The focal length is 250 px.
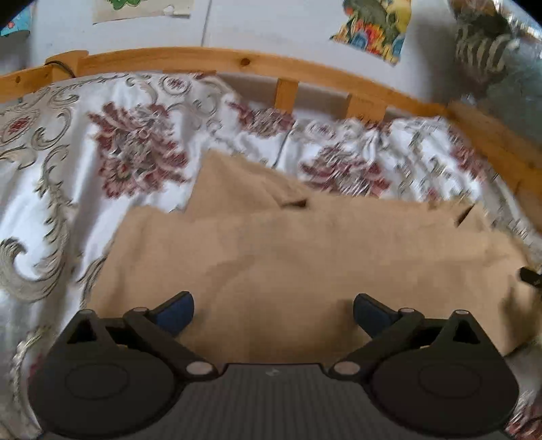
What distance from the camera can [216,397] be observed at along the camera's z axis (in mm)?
49

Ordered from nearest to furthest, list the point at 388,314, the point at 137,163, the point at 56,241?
the point at 388,314, the point at 56,241, the point at 137,163

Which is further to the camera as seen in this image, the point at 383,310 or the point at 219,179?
the point at 219,179

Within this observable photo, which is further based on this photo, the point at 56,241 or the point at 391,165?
the point at 391,165

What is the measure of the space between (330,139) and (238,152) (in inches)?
8.26

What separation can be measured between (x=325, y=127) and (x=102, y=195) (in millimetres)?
479

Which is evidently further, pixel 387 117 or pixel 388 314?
pixel 387 117

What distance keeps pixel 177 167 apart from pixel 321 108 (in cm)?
42.8

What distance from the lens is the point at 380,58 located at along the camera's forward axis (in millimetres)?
543

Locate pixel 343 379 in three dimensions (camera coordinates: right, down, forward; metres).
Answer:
(0.018, 0.038, 0.056)

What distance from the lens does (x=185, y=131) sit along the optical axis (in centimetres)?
35.7

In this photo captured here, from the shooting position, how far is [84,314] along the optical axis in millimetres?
77

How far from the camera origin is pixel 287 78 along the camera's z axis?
0.493 m

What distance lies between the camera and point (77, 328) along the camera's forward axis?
69 mm

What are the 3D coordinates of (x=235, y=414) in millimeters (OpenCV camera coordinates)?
(-8, 38, 44)

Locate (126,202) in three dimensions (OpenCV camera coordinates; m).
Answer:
(-0.157, -0.035, 0.235)

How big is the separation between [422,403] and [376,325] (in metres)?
0.075

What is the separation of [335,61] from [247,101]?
276 millimetres

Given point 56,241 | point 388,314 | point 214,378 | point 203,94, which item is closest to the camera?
point 214,378

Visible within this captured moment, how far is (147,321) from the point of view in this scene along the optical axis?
0.276 ft

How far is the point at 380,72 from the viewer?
57.2 centimetres

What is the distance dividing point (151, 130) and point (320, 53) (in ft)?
1.599

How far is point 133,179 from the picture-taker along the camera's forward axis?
25.5 centimetres
